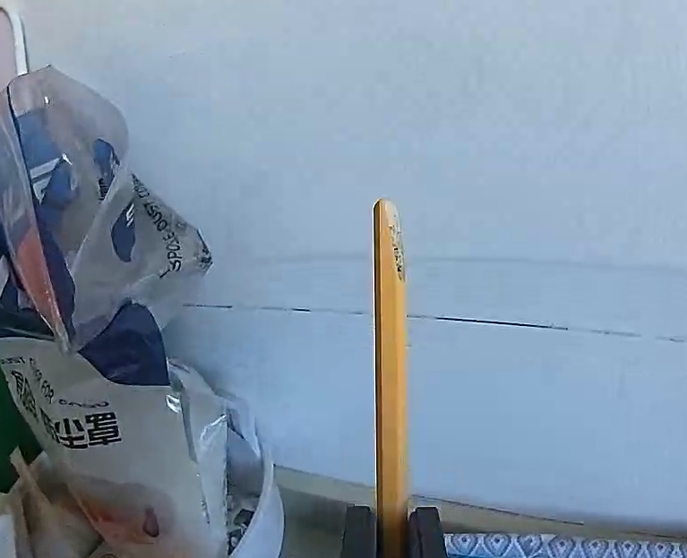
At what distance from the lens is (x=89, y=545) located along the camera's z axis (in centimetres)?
28.3

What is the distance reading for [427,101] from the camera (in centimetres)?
19.5

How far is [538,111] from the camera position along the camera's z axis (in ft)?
0.582

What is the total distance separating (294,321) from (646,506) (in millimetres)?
207

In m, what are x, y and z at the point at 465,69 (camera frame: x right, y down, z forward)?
(0.041, -0.075, 0.182)

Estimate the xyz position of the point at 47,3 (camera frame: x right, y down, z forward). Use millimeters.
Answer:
(-160, -158, 242)

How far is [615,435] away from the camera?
22.5 centimetres

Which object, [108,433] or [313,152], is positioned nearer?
[108,433]

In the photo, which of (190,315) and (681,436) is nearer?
(681,436)

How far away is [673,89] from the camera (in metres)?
0.151

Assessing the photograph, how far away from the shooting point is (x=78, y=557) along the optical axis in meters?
0.276

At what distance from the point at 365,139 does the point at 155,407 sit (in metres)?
0.132

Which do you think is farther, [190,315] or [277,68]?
[190,315]

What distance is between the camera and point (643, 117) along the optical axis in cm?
16.1

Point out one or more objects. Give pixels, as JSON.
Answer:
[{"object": "yellow wooden chopstick", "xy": [389, 371]}]

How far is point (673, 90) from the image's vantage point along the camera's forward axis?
0.151 m

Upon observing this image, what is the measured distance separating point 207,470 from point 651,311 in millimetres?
194

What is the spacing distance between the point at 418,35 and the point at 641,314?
13.4cm
